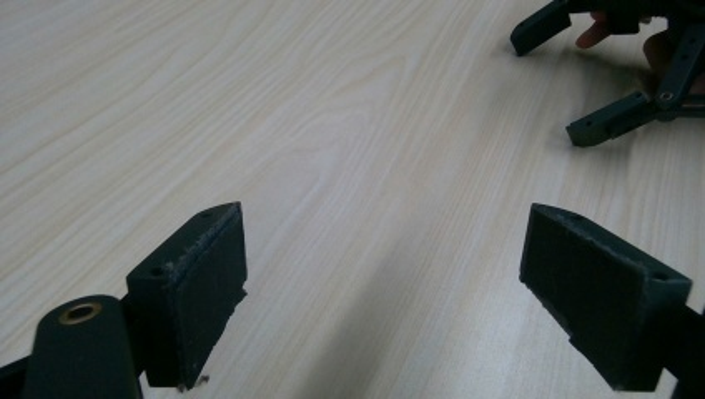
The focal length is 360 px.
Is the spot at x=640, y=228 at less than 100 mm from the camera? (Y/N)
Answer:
N
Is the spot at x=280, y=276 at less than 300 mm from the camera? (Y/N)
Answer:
Y
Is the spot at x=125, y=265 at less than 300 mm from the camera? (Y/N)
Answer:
Y
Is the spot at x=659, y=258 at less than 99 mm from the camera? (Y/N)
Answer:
N
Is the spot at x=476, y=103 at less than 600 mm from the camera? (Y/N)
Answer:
Y
